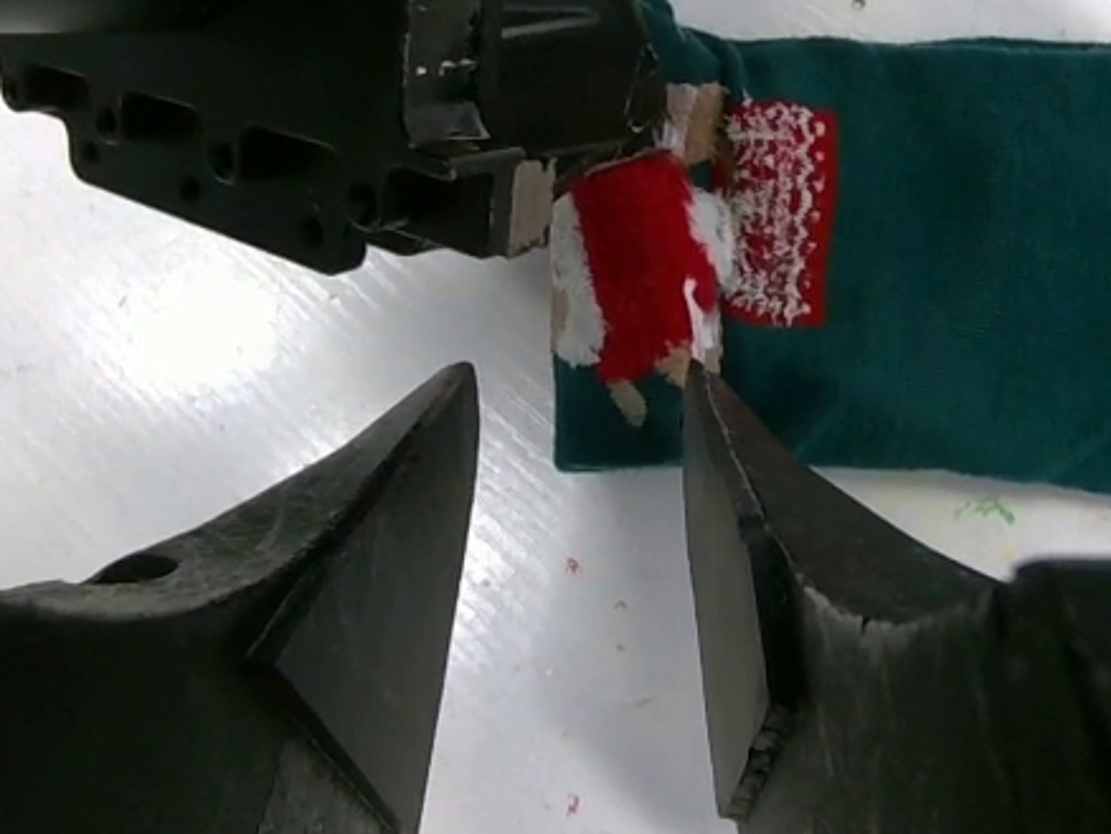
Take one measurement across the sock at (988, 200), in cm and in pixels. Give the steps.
True size ≈ 8.0 cm
Endpoints: (971, 472), (998, 42)
Size in pixels = sqrt((998 - 971)^2 + (472 - 42)^2) = 431 px
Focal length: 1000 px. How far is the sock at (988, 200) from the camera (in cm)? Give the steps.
Distance from the camera = focal length * true size / size in pixels = 1000 * 8.0 / 431 = 18.6 cm
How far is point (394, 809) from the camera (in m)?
0.101
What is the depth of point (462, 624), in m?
0.191
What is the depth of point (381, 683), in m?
0.095
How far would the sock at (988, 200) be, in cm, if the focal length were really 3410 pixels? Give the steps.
Distance from the camera = focal length * true size / size in pixels = 3410 * 8.0 / 431 = 63.3 cm
